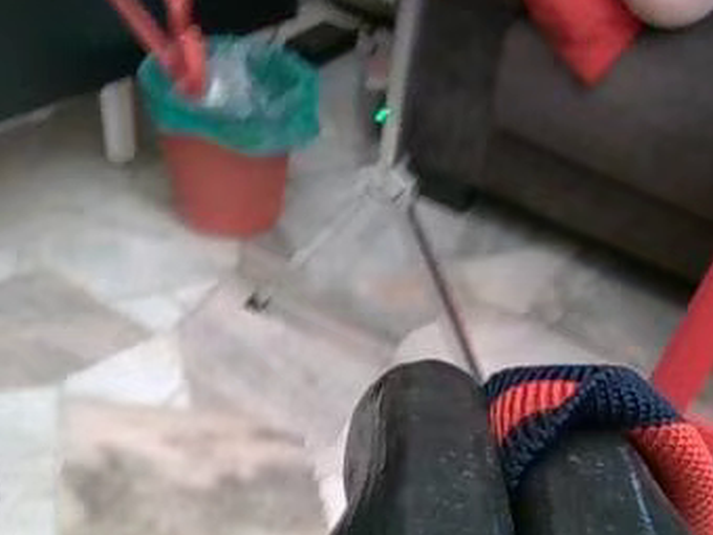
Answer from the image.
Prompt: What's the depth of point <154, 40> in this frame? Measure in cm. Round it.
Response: ~54 cm

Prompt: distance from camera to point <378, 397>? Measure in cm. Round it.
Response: ~8 cm

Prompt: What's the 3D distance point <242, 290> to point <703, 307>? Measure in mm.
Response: ~687 mm

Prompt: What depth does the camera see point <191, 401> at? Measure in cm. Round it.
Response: ~113 cm

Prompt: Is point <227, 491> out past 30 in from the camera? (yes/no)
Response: Yes

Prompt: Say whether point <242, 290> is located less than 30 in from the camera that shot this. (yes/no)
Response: No

